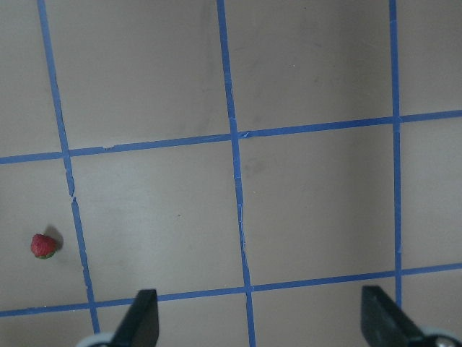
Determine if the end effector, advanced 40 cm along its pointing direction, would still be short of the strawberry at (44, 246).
nope
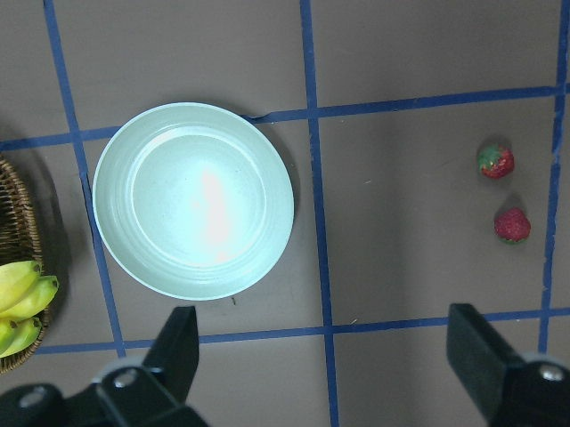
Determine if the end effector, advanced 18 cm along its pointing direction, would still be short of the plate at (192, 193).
yep
